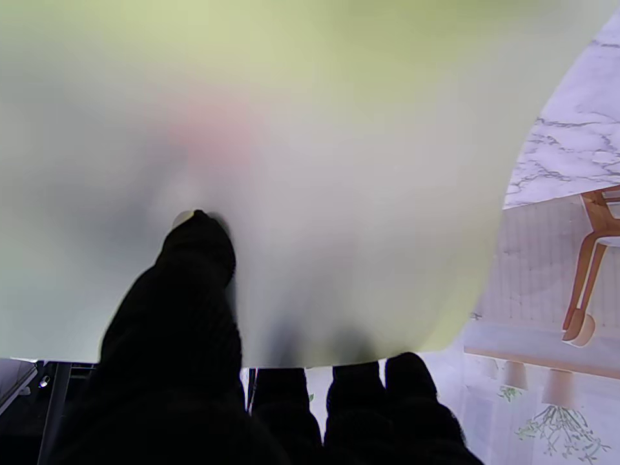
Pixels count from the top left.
Q: Depth check: which is nearer the camera, the spot at (596, 112) or the spot at (203, 93)?
A: The spot at (203, 93) is in front.
Q: Need the farther of the spot at (327, 316) and the spot at (607, 155) from the camera.
A: That's the spot at (607, 155).
Q: Okay, how far behind the spot at (28, 334) does the spot at (487, 431) sit? I need it in mm.
A: 444 mm farther.
Q: Compute the depth of the spot at (510, 239) in camera coordinates. I need it in mm.
A: Looks like 577 mm.
Q: Straight-line distance, the spot at (607, 155) to the spot at (596, 112)? I need it in mm.
A: Just about 74 mm.
Q: What distance is there between the spot at (327, 316) and the spot at (510, 239)? I need it in mm.
A: Somewhere around 540 mm.
Q: Measure how far the spot at (28, 334) and the spot at (487, 431) are from each other. I need it in mm.
A: Roughly 638 mm in a straight line.
